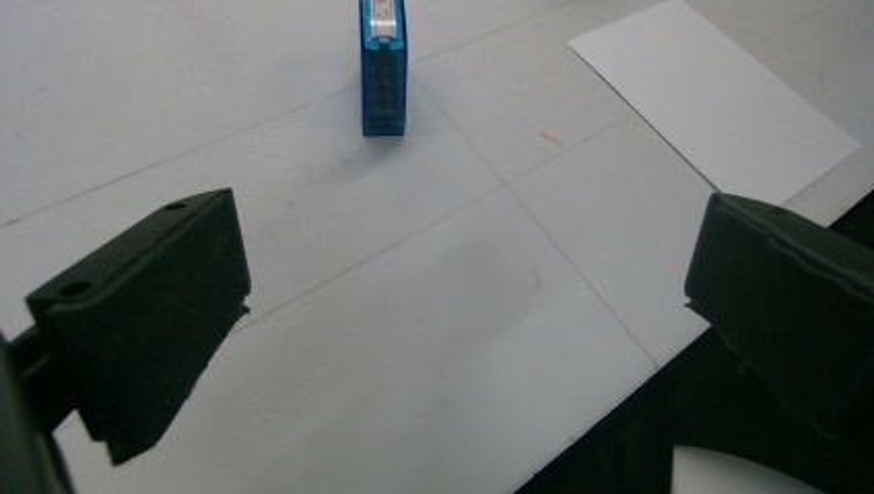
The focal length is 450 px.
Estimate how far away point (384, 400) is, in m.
0.168
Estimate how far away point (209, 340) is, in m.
0.080
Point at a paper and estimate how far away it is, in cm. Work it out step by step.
Pixel: (751, 134)
Opposite edges: (615, 25), (808, 182)
Apparent span = sqrt((808 - 615)^2 + (182 - 25)^2) = 249 px
Real span ≈ 14.5 cm
Distance from the camera = focal length * real span / apparent span = 450 * 14.5 / 249 = 26.2 cm
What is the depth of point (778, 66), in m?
0.283
